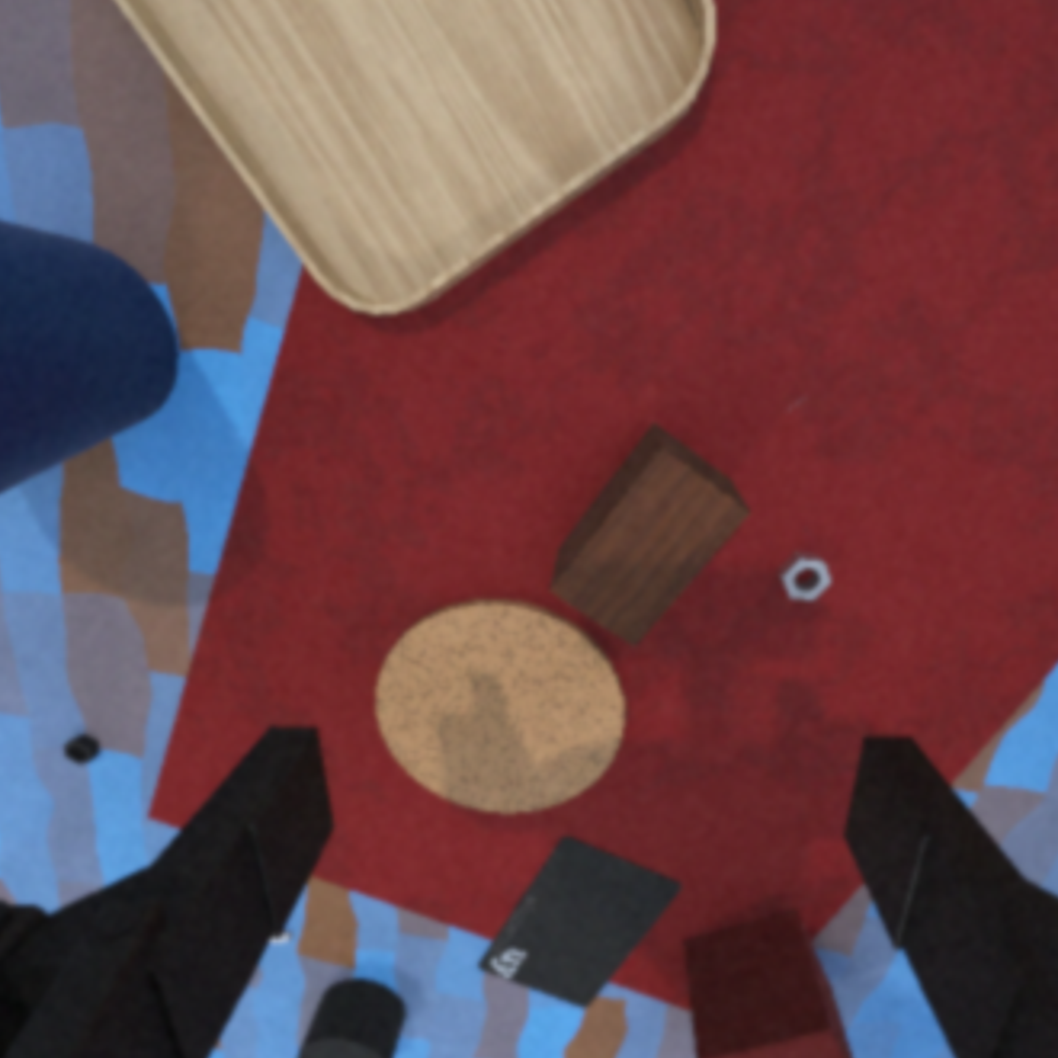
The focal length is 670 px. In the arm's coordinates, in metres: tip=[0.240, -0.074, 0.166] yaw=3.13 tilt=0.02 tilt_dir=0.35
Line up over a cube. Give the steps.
Cube: pixel (771, 1027)
Where the gripper would land: (598, 600)
Offset right in the image ≈ 0.064 m
Offset up in the image ≈ -0.159 m
Image right, in the arm's axes = (cos(yaw), sin(yaw)) = (cos(3.13), sin(3.13)) = (-1.000, 0.012)
Image up, in the arm's axes = (-sin(yaw), cos(yaw)) = (-0.012, -1.000)
Move = offset right × image right + offset up × image up = 0.064 × (-1.000, 0.012) + (-0.159) × (-0.012, -1.000) = (-0.062, 0.160) m
New position = tip + move = (0.240, -0.074) + (-0.062, 0.160) = (0.178, 0.086) m
Distance to move = √((-0.062)² + 0.160²) = 0.172 m
Already lined up (within 0.02 m)? 0.172 ≥ 0.02, so no
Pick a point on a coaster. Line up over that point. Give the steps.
Coaster: pixel (501, 706)
Where the gripper would land: (598, 600)
Offset right in the image ≈ -0.033 m
Offset up in the image ≈ -0.056 m
Image right, in the arm's axes = (cos(yaw), sin(yaw)) = (cos(3.13), sin(3.13)) = (-1.000, 0.012)
Image up, in the arm's axes = (-sin(yaw), cos(yaw)) = (-0.012, -1.000)
Move = offset right × image right + offset up × image up = -0.033 × (-1.000, 0.012) + (-0.056) × (-0.012, -1.000) = (0.034, 0.056) m
New position = tip + move = (0.240, -0.074) + (0.034, 0.056) = (0.274, -0.018) m
Distance to move = √(0.034² + 0.056²) = 0.066 m
Already lined up (within 0.02 m)? 0.066 ≥ 0.02, so no
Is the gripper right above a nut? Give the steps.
Nut: pixel (809, 585)
Where the gripper would land: (598, 600)
Offset right in the image ≈ 0.067 m
Offset up in the image ≈ -0.007 m, ignoring height (the point only appears above the landing spot because of the viewpoint)
Image right, in the arm's axes = (cos(yaw), sin(yaw)) = (cos(3.13), sin(3.13)) = (-1.000, 0.012)
Image up, in the arm's axes = (-sin(yaw), cos(yaw)) = (-0.012, -1.000)
Move = offset right × image right + offset up × image up = 0.067 × (-1.000, 0.012) + (-0.007) × (-0.012, -1.000) = (-0.067, 0.008) m
New position = tip + move = (0.240, -0.074) + (-0.067, 0.008) = (0.173, -0.066) m
Distance to move = √((-0.067)² + 0.008²) = 0.067 m
Lined up (within 0.02 m)? 0.067 ≥ 0.02, so no
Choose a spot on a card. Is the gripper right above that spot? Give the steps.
Card: pixel (578, 921)
Where the gripper would land: (598, 600)
Offset right in the image ≈ -0.005 m
Offset up in the image ≈ -0.163 m
Image right, in the arm's axes = (cos(yaw), sin(yaw)) = (cos(3.13), sin(3.13)) = (-1.000, 0.012)
Image up, in the arm's axes = (-sin(yaw), cos(yaw)) = (-0.012, -1.000)
Move = offset right × image right + offset up × image up = -0.005 × (-1.000, 0.012) + (-0.163) × (-0.012, -1.000) = (0.007, 0.163) m
New position = tip + move = (0.240, -0.074) + (0.007, 0.163) = (0.247, 0.089) m
Distance to move = √(0.007² + 0.163²) = 0.163 m
Lined up (within 0.02 m)? 0.163 ≥ 0.02, so no
